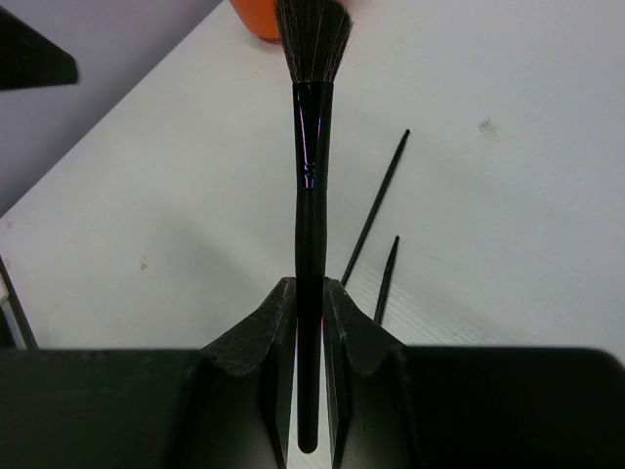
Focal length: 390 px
Of point (196, 132) and point (133, 46), which lies nearer to the camera? Answer in a sentence.
Answer: Comparing point (196, 132) and point (133, 46), the smaller distance from the camera belongs to point (196, 132).
Point (68, 280) is less than 73 centimeters from camera, true?
Answer: Yes
Work out how far point (379, 58) is from the camera's viewpoint. Tell me briefly.
Answer: By my estimate, point (379, 58) is 40.7 centimeters from the camera.
